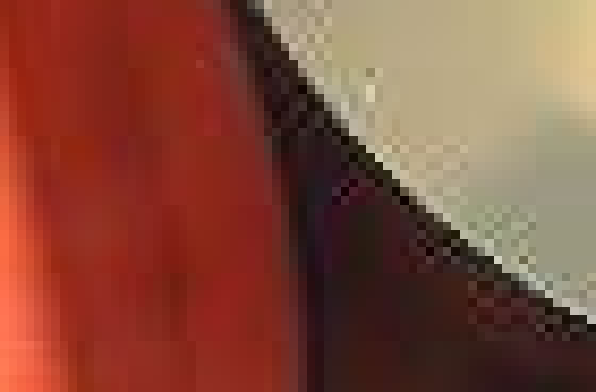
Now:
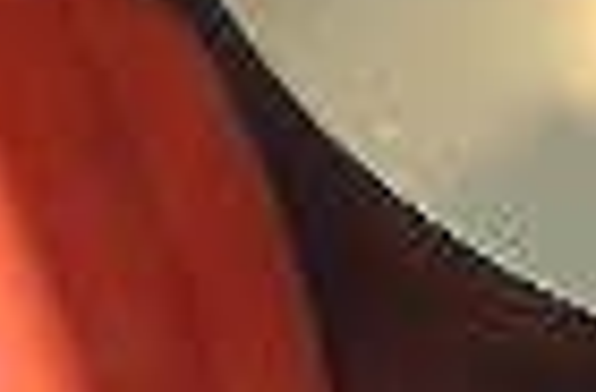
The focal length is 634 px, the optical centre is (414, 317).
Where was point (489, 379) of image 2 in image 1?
[465, 376]
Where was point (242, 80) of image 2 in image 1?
[260, 54]
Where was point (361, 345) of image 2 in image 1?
[343, 325]
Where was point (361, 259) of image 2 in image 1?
[354, 240]
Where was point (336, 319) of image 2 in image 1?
[321, 296]
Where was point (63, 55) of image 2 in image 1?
out of view
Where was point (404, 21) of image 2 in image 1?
out of view
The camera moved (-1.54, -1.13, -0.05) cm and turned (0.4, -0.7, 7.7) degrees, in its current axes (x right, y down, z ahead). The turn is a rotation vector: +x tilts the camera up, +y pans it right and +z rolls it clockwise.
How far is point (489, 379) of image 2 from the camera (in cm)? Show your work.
Same point in image 1: (465, 376)
Lens distortion: small
Corrected for the turn = (465, 376) rotated by (-0.4, 0.7, -7.7) degrees = (481, 373)
Shift in x = 481 - 489 = -8 px, too small to triangulate
Depth ~ 113.3 cm
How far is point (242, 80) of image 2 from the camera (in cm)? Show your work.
Same point in image 1: (260, 54)
Lens distortion: too large to triangulate
Depth ~ 112.5 cm
